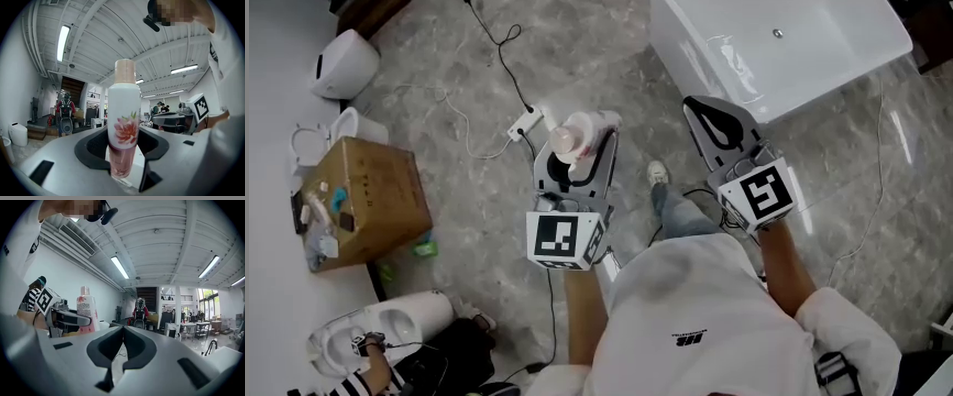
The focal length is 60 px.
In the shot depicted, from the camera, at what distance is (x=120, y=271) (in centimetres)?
202.1

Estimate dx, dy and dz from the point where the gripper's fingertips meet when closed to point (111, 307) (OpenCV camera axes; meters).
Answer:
(-0.804, 0.643, 3.703)

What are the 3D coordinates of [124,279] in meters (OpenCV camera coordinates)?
(0.063, -1.104, 3.329)

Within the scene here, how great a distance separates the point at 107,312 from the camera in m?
3.420

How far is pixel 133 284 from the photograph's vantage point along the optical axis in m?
3.761

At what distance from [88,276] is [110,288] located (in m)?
1.613

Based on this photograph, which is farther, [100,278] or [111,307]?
[111,307]

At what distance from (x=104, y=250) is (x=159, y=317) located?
12.866ft

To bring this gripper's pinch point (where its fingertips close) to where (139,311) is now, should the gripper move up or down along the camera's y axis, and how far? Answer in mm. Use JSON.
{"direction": "down", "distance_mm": 458}

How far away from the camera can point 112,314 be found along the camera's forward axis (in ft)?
12.809

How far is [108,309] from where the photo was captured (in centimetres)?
348.6

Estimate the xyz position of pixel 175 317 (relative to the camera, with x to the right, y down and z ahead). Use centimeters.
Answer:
(263.2, 99.3, 225.7)

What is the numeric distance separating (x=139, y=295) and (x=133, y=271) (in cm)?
232.0

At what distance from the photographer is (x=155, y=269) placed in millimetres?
2123

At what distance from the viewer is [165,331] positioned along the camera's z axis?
6.595ft

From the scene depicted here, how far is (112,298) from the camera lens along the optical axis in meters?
3.823

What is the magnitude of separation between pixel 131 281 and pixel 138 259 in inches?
65.17

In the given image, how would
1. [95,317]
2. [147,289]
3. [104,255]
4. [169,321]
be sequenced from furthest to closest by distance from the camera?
[147,289] > [169,321] > [104,255] > [95,317]

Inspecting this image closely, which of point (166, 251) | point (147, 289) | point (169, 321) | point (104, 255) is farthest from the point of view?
point (147, 289)

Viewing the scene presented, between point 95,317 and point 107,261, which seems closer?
point 95,317

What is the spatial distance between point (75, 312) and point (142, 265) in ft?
8.222

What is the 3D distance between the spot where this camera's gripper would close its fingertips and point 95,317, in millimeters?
106

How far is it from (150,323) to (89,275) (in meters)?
3.492

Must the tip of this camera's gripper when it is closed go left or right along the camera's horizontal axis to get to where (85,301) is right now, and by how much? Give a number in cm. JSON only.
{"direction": "left", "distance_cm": 11.2}

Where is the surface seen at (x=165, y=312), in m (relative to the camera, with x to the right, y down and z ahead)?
(2.282, 0.780, 2.732)

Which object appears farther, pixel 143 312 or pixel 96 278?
pixel 96 278

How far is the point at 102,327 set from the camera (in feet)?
7.968
